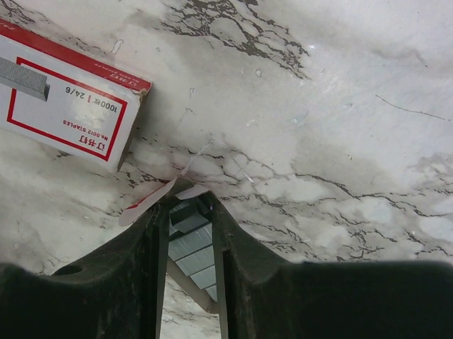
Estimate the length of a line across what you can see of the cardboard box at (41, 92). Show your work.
True span ~ 3.9 cm
Edge pixels: (25, 135), (60, 45)
Apparent span = sqrt((60 - 25)**2 + (135 - 45)**2) = 97 px
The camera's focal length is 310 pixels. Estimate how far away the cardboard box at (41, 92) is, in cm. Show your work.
Depth = focal length * true span / apparent span = 310 * 3.9 / 97 = 12.5 cm
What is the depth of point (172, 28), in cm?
12.2
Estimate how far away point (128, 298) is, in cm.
6.9
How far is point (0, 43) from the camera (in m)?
0.110
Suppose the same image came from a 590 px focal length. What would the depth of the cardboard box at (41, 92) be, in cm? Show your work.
Depth = focal length * true span / apparent span = 590 * 3.9 / 97 = 23.7 cm
